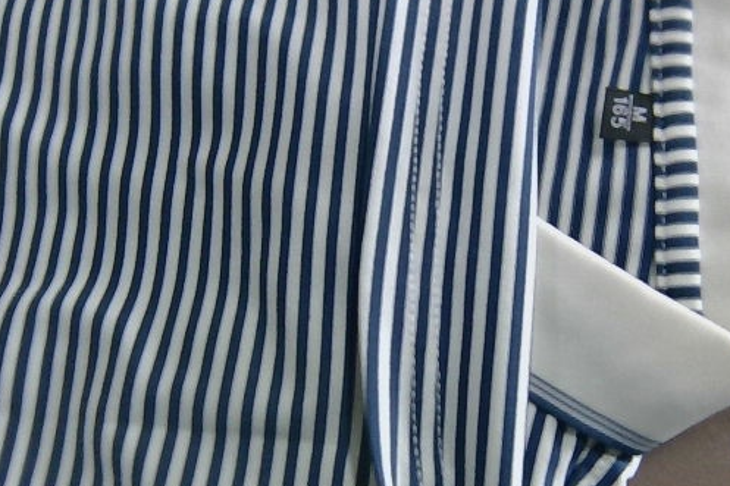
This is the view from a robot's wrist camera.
Q1. Any idea how wide the small dark label is? Answer in metres. Leave out the unit.
A1. 0.013

